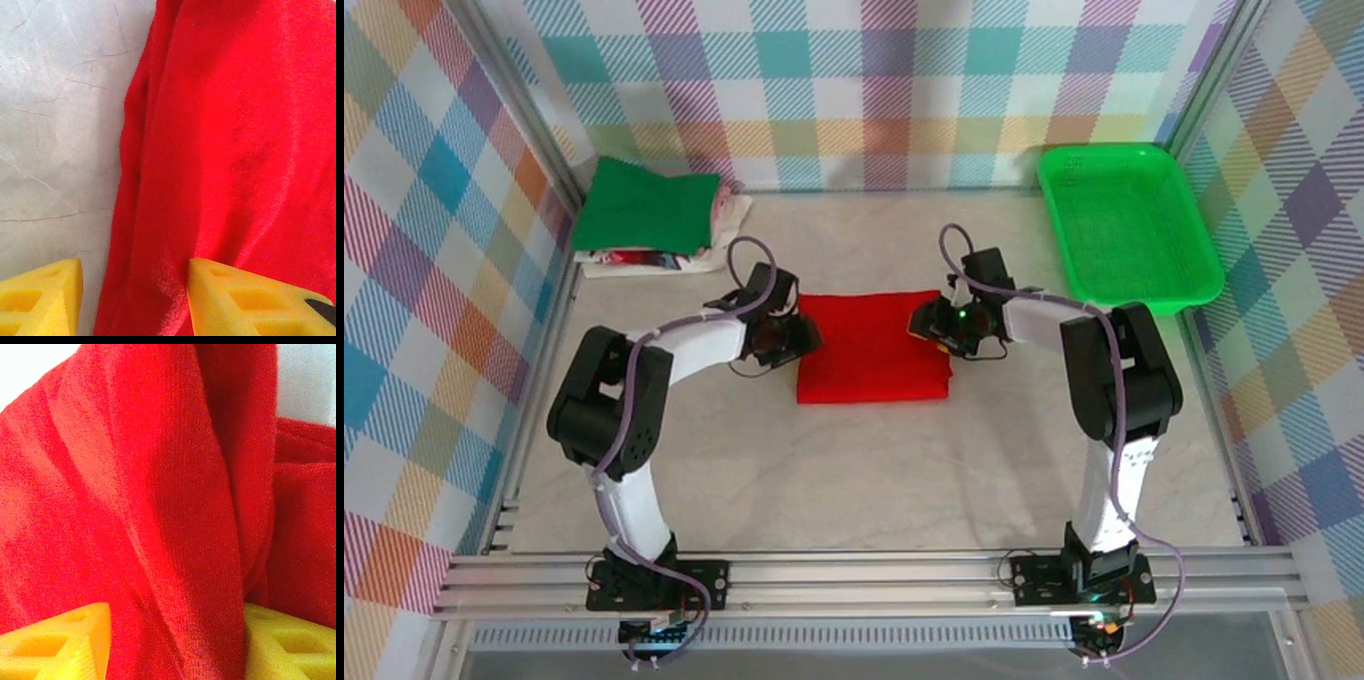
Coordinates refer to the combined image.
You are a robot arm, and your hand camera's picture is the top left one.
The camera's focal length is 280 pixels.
Please state the horizontal and vertical adjustment that aligns the gripper's axis with the red cloth near (228, 140).

Right: 3.8 cm, up: 3.4 cm.

How far does the hand need to go straight ahead to be even with the red cloth near (228, 140)?

3.8 cm.

